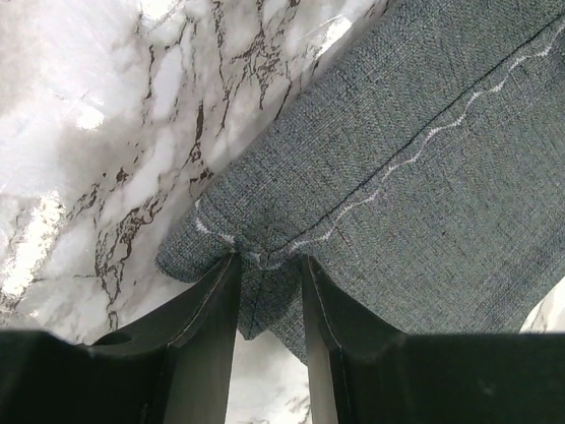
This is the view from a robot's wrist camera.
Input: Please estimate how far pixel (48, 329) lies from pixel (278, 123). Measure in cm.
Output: 11.4
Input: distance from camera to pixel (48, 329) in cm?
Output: 14.7
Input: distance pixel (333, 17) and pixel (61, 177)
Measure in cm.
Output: 11.1
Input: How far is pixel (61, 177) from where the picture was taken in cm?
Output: 13.2
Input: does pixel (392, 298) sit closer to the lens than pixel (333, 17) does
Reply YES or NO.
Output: NO
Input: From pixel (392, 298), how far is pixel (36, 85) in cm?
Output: 15.8
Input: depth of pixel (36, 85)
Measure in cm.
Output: 12.2
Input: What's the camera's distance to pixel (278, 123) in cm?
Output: 14.0
